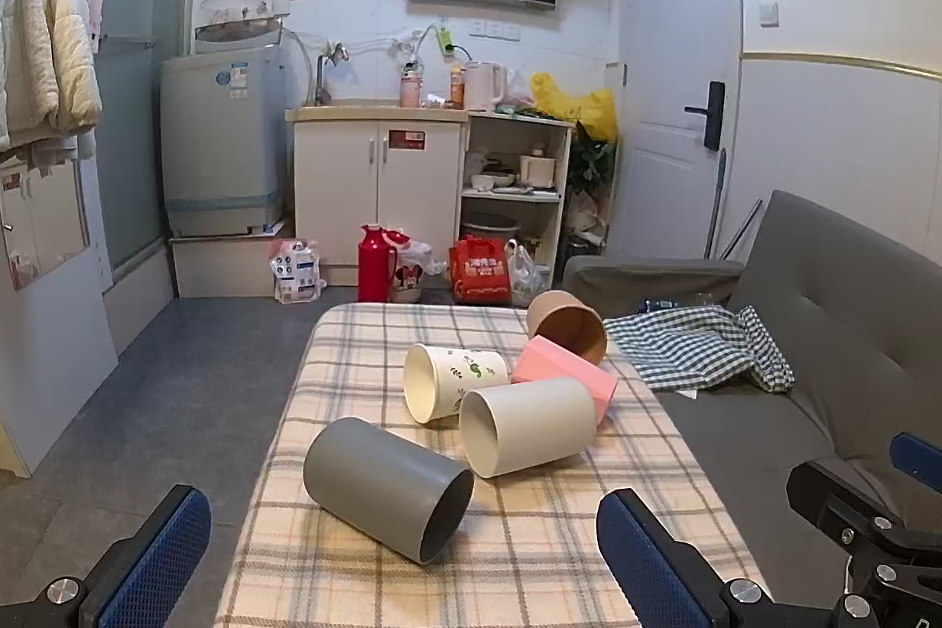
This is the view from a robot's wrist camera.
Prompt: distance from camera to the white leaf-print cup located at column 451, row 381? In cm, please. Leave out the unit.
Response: 40.7

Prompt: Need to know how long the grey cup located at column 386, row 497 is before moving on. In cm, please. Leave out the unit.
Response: 11.9

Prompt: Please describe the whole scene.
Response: Several round and angular containers lie on their sides on a table in a small room, with blue-padded gripper jaws at the bottom of the view. A grey sofa is on the right, near a white door. At the back there is a counter with white cabinets and shelves, with bags and a red flask on the floor in front.

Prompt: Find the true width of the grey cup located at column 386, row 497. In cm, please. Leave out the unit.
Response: 6.8

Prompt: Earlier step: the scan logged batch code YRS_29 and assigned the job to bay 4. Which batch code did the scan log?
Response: YRS_29

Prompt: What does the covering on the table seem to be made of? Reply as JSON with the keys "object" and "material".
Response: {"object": "table covering", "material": "fabric"}

